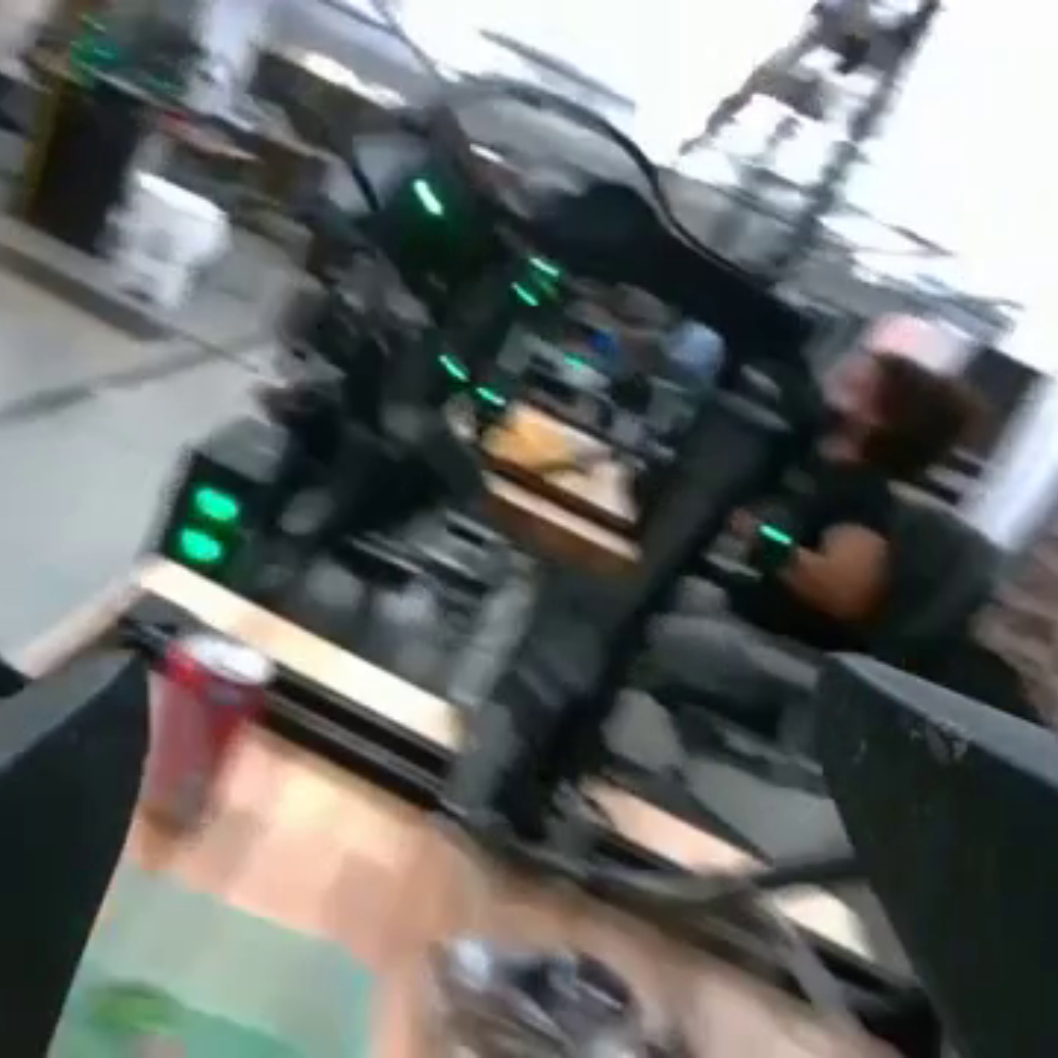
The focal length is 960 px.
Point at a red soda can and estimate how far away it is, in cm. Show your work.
Position in the image: (213, 674)
Edge pixels: (160, 817), (231, 640)
Size in the image = √((231 - 160)² + (817 - 640)²) = 191 px
True size ≈ 13.2 cm
Depth = focal length × true size / size in the image = 960 × 13.2 / 191 = 66.3 cm
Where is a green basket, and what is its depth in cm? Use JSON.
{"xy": [265, 985], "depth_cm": 56.3}
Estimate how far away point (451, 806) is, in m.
0.775
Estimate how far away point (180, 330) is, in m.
5.098
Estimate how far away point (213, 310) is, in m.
5.582
